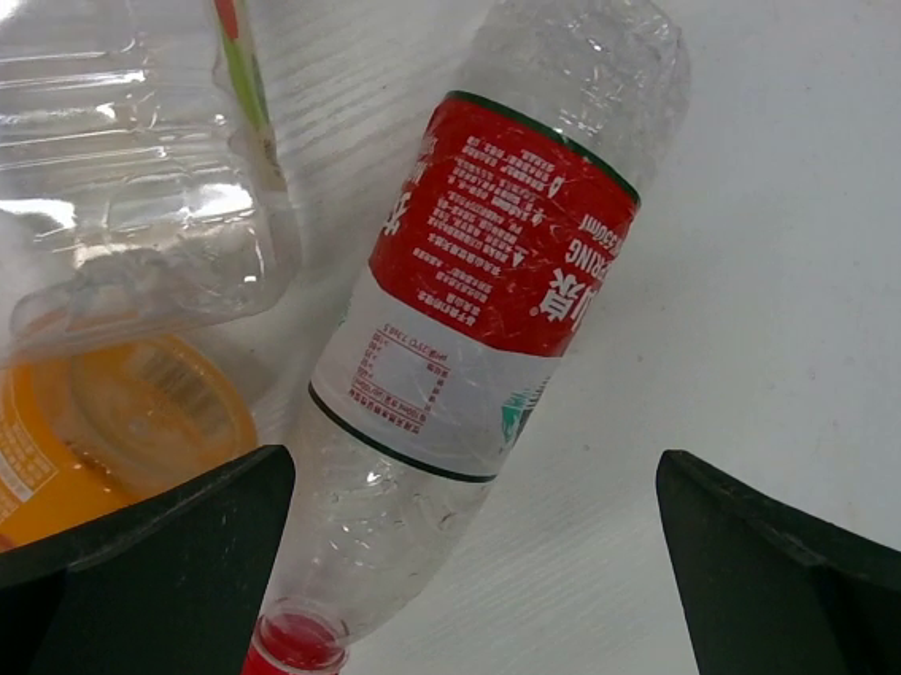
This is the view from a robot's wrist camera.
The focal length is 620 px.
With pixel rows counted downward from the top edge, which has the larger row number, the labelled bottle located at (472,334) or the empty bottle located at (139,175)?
the labelled bottle
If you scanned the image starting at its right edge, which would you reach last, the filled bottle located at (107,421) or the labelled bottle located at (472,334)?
the filled bottle
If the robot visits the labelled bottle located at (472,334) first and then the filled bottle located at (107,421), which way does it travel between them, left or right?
left
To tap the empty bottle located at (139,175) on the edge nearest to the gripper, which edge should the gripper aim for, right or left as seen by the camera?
right
